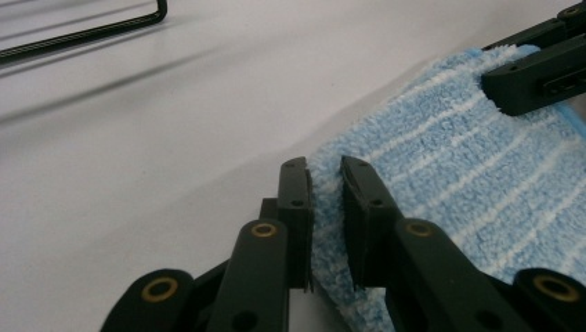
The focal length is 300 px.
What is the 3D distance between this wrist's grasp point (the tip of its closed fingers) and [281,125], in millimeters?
32

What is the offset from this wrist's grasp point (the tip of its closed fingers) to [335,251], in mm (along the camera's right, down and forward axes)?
(2, 19, -24)

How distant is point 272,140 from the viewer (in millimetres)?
123

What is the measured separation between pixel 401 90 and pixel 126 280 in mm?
134

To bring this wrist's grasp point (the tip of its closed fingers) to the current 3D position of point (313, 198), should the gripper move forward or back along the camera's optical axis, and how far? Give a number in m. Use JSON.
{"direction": "back", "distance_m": 0.025}

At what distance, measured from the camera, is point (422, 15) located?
184 mm

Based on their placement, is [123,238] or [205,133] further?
[205,133]

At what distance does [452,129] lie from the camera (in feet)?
0.391

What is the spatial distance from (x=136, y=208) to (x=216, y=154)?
3.4cm

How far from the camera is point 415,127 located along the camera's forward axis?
11.8cm

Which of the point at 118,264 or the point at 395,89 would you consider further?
the point at 395,89

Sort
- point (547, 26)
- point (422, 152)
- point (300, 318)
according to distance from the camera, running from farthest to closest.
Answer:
1. point (547, 26)
2. point (422, 152)
3. point (300, 318)

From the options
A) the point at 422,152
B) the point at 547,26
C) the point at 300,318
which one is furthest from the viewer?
the point at 547,26

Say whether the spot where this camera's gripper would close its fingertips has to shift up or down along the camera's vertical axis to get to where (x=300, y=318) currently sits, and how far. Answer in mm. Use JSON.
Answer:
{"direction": "down", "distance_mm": 36}

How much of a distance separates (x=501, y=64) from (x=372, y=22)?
7.3 centimetres

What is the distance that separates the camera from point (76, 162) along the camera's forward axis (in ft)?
0.339

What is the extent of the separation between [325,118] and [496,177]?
71 millimetres

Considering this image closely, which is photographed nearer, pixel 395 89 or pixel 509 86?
pixel 509 86

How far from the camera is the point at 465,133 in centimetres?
11.9

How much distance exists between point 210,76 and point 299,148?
0.166ft

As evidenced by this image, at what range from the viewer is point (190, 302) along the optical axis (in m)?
0.056

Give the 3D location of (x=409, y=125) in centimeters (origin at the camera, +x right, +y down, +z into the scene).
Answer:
(4.7, -1.6, 11.9)

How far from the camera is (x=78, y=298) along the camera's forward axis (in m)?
0.087

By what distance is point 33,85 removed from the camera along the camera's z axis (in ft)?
0.369

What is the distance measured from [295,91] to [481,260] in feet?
0.318

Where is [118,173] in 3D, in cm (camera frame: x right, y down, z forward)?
(-6.1, 0.3, 10.5)

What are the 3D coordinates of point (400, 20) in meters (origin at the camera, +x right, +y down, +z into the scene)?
(0.065, -0.087, 0.178)
